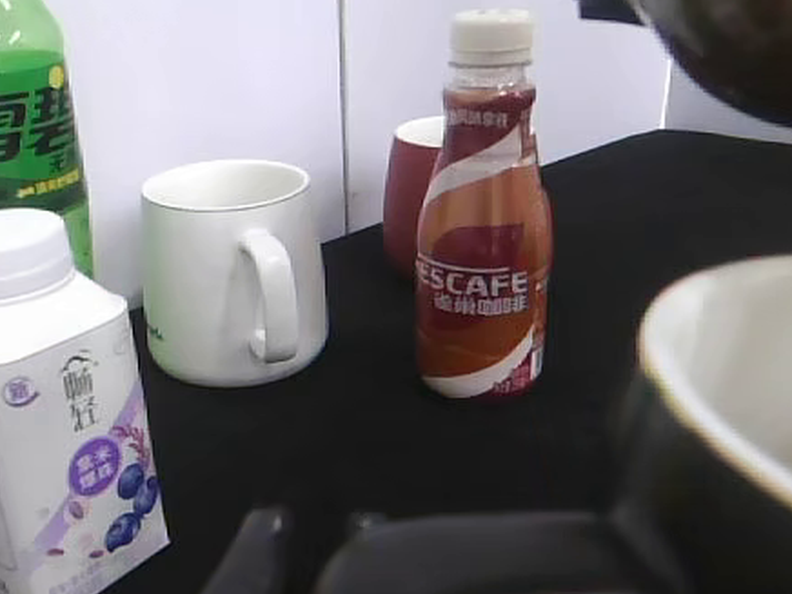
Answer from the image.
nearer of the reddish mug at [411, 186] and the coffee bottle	coffee bottle
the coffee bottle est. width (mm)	50
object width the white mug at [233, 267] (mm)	84
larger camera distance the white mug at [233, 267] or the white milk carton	white mug
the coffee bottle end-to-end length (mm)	151
